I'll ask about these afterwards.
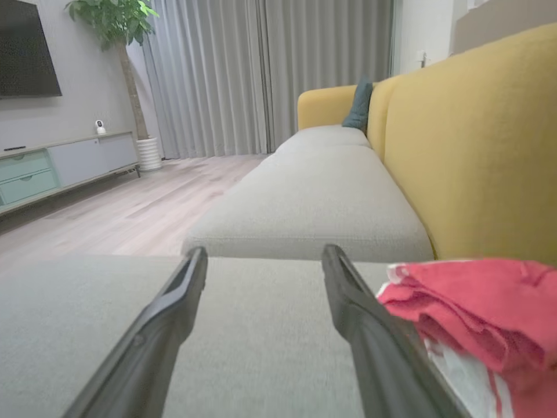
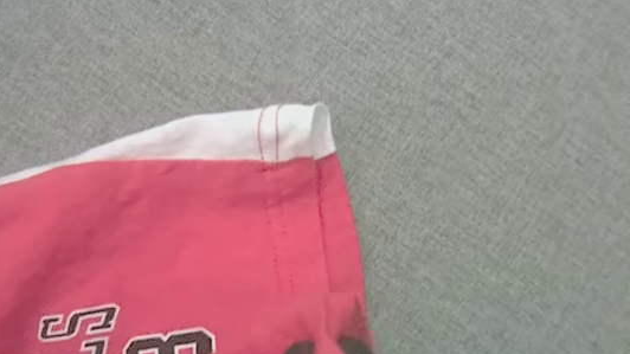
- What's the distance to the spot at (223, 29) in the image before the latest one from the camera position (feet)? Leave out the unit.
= 11.5
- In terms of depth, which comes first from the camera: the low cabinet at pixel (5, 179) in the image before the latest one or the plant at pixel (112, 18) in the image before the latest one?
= low cabinet
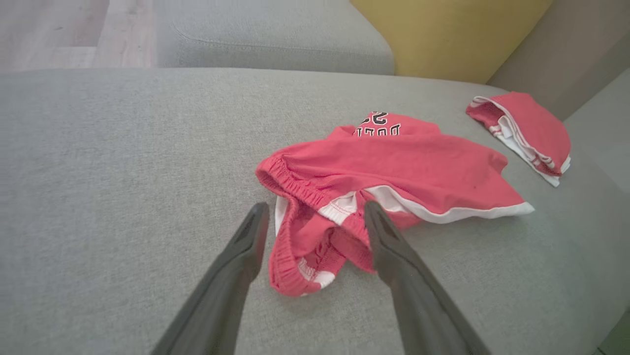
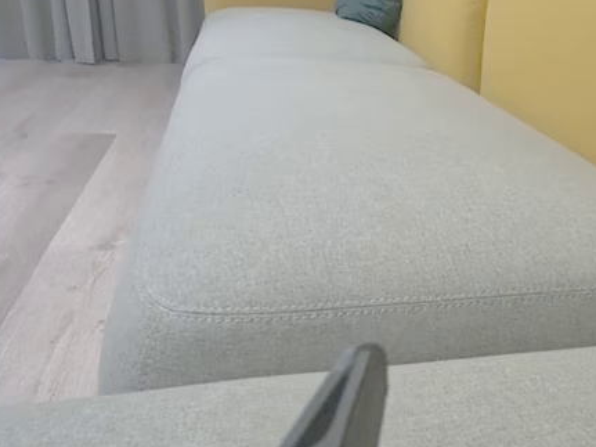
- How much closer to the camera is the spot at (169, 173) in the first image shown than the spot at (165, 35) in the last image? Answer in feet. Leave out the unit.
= 1.6
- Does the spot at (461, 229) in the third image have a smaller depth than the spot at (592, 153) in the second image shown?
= No.
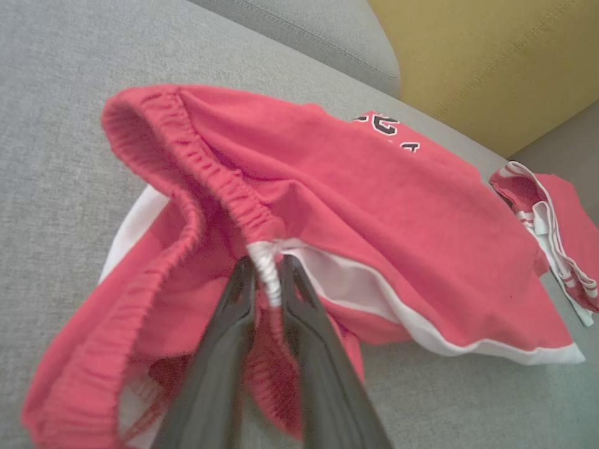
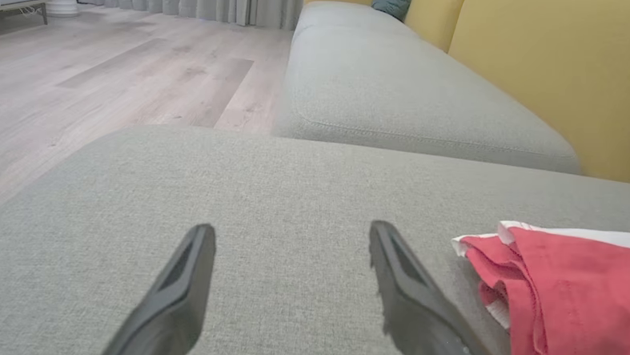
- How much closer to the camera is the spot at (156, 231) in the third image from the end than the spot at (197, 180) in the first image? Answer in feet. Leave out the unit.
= 6.7
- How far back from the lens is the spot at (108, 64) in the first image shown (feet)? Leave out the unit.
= 10.2
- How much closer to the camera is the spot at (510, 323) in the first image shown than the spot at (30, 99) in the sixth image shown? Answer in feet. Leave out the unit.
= 4.1
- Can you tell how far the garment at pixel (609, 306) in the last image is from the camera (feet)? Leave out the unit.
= 0.7
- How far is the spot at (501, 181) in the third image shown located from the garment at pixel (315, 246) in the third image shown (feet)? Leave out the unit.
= 0.7
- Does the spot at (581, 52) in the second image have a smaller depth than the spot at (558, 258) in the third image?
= Yes.
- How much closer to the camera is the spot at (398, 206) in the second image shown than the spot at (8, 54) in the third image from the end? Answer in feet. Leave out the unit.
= 11.1
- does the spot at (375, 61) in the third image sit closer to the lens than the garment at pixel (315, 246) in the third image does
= No.
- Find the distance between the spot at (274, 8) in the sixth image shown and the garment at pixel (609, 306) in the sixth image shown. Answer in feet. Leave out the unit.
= 12.5
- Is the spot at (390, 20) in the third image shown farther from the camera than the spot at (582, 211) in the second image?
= Yes.
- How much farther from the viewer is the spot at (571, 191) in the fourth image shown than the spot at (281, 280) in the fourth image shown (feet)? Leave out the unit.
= 0.5
